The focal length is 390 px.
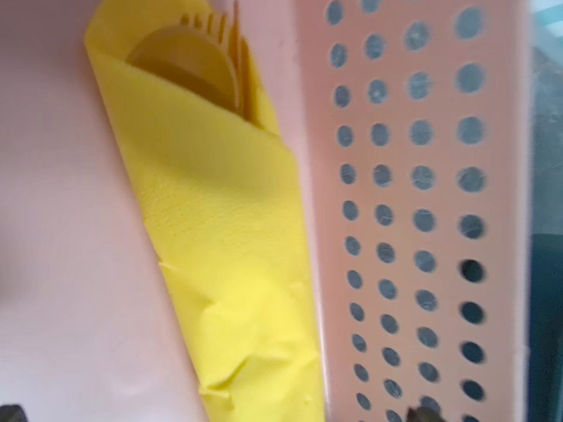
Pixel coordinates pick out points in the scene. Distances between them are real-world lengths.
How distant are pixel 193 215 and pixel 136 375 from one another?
65 millimetres

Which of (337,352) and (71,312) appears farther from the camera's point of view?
(337,352)

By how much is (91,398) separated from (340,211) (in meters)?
0.12

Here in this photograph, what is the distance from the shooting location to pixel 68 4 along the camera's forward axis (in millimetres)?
109

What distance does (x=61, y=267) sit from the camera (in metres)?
0.12

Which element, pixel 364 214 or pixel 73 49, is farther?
pixel 364 214

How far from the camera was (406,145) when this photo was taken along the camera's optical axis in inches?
6.21

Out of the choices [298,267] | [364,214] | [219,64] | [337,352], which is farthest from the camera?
[337,352]

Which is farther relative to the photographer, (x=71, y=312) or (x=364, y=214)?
(x=364, y=214)

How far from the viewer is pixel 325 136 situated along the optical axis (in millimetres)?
179

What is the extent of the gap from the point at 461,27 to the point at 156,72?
98 millimetres

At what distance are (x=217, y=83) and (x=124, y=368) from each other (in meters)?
0.10

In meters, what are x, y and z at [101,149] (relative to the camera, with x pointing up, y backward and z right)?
(0.019, -0.122, -0.060)

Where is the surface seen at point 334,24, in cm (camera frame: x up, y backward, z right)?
(6.9, -16.1, 1.9)

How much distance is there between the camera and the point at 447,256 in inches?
6.21

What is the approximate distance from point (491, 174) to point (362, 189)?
4.7cm

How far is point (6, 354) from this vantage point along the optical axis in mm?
109

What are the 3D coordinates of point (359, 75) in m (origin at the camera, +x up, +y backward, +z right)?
(0.050, -0.162, 0.029)

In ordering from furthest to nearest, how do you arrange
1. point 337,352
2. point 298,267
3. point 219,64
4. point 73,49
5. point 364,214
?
point 337,352
point 364,214
point 298,267
point 219,64
point 73,49

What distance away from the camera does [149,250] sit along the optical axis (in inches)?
5.47

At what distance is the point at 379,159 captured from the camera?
16.6 centimetres

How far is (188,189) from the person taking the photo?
4.83 inches

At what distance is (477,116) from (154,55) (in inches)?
4.21
